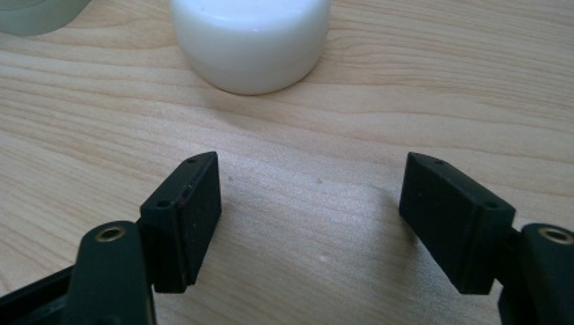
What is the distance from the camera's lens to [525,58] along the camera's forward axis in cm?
14.6

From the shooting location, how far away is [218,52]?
0.361 ft

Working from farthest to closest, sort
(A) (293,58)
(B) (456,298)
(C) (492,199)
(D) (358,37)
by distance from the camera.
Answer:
1. (D) (358,37)
2. (A) (293,58)
3. (B) (456,298)
4. (C) (492,199)

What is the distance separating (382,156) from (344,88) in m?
0.038

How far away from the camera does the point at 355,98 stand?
0.133 meters

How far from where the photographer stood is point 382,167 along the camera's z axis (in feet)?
0.382

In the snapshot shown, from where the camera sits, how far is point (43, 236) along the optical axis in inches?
4.06

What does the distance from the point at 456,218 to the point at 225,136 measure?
88 mm

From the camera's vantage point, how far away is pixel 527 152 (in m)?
0.120

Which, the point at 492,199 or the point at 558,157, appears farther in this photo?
the point at 558,157

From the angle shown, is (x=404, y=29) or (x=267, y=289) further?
(x=404, y=29)

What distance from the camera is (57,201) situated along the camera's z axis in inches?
4.30

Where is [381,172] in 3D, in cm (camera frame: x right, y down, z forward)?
(3.7, 0.4, 11.5)

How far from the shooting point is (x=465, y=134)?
0.124m

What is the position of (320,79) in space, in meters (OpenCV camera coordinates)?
(0.016, -0.039, 0.138)

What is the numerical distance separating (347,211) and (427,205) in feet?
0.108

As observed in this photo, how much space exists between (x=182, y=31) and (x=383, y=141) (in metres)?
0.092

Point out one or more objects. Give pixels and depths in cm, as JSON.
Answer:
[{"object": "white soap bar", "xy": [249, 41], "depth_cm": 10.5}]
